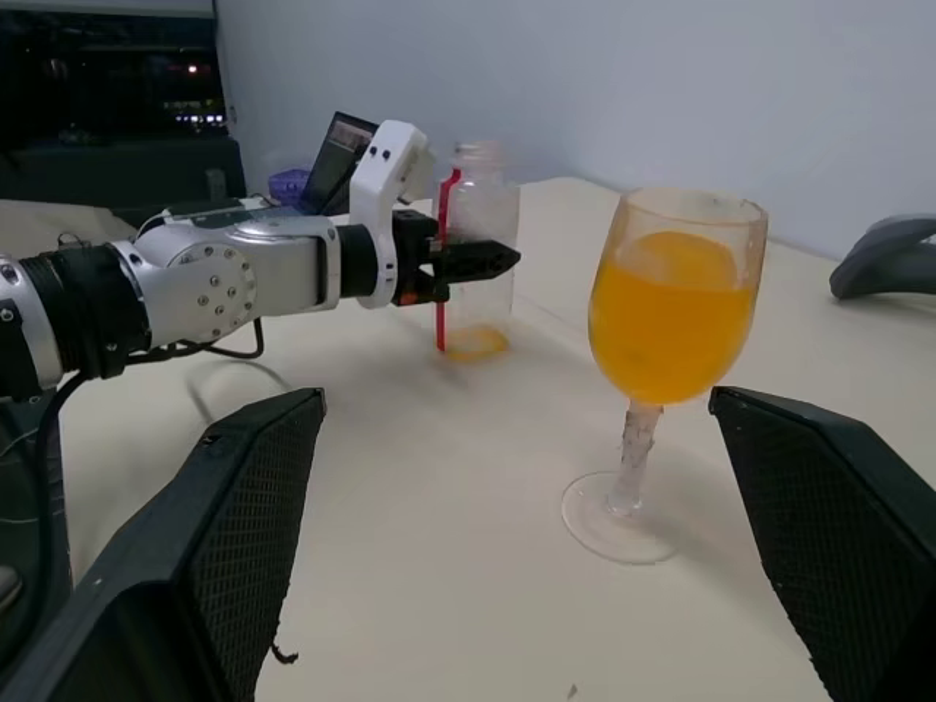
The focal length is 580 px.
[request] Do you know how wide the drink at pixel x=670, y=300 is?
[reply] 6.2 centimetres
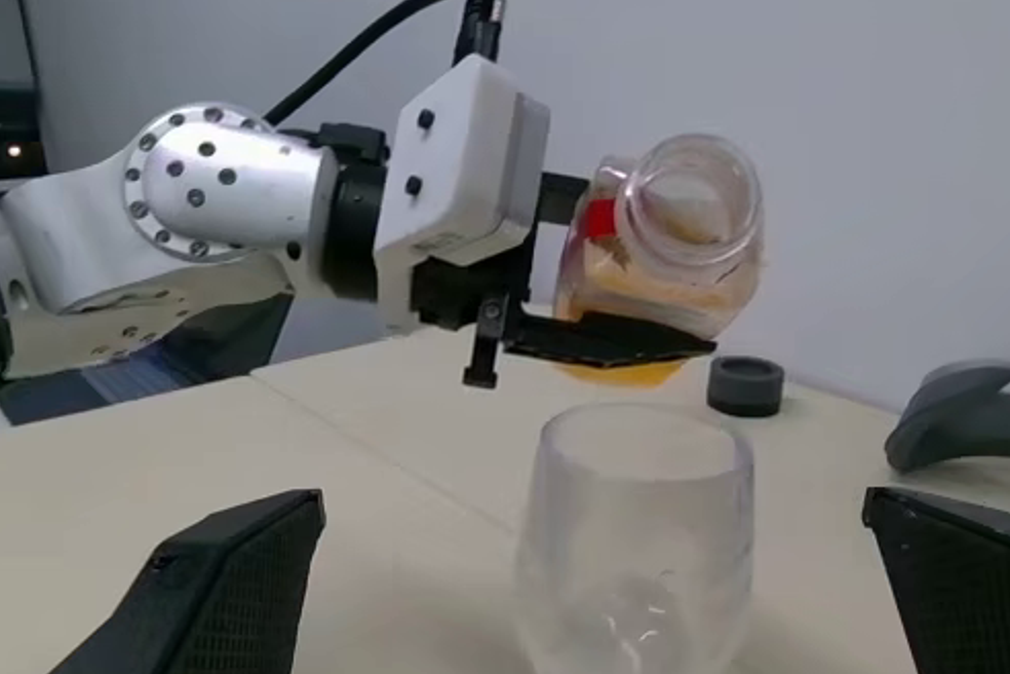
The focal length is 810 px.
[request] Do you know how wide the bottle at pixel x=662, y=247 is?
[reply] 5.5 centimetres
